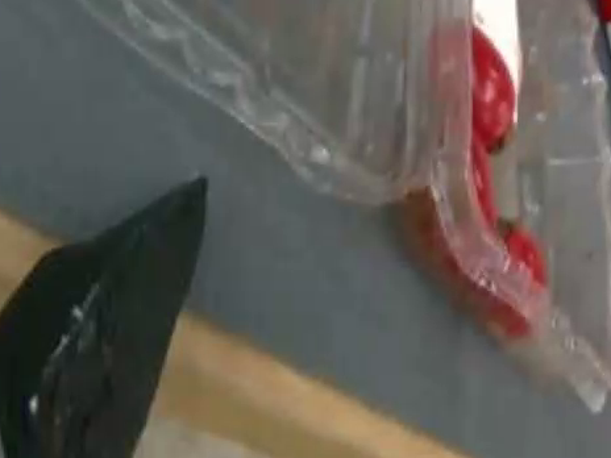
The clamshell at (346, 5) lies at roughly 18.1 centimeters from the camera.
The point at (91, 278) lies at roughly 9.4 centimeters from the camera.
The point at (206, 69) lies at roughly 13.9 centimeters from the camera.
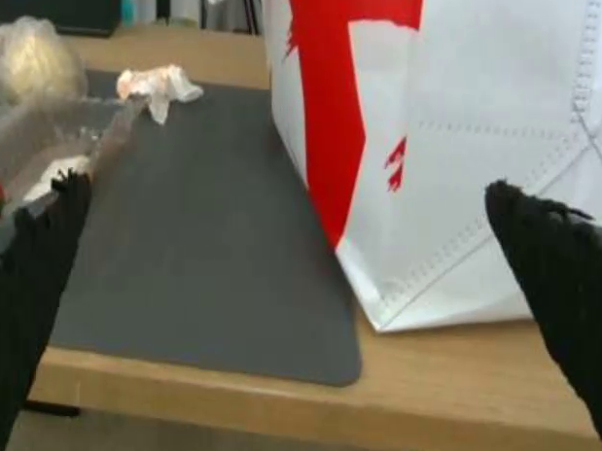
The crumpled white tissue at (160, 86) lies at roughly 50.1 centimeters from the camera.
The point at (373, 326) lies at roughly 28.7 centimeters from the camera.
The red-and-white takeout bag at (479, 63) lies at roughly 24.9 centimeters from the camera.
